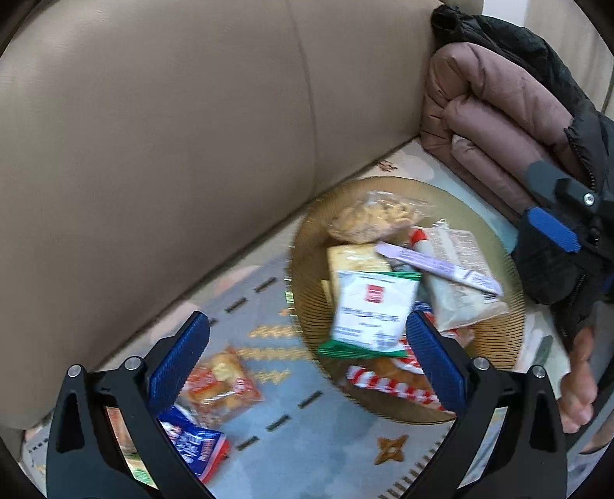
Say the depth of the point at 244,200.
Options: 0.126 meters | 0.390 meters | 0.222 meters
0.222 meters
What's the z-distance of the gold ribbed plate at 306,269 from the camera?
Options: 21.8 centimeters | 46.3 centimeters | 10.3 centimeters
21.8 centimeters
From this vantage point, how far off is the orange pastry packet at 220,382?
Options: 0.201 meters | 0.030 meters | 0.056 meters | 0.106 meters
0.201 meters
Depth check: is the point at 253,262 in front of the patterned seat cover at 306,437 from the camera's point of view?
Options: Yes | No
No
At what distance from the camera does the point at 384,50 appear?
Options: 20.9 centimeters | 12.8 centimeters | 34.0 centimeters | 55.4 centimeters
20.9 centimeters
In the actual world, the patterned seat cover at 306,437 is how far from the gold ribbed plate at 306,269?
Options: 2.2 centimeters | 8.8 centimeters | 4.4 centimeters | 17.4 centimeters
17.4 centimeters
